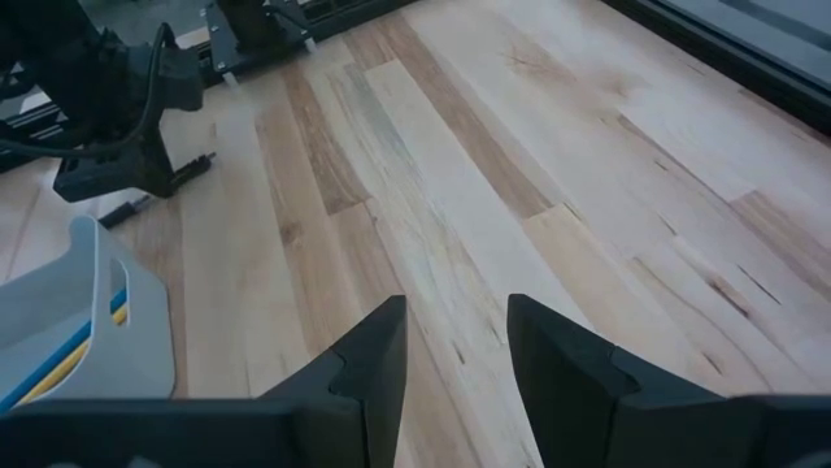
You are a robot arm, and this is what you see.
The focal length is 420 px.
forward end effector travel left to the blue pencil at pixel (33,382) = 150 millimeters
lateral and vertical TCP move to the blue pencil at pixel (33,382) = left 289 millimeters, down 150 millimeters
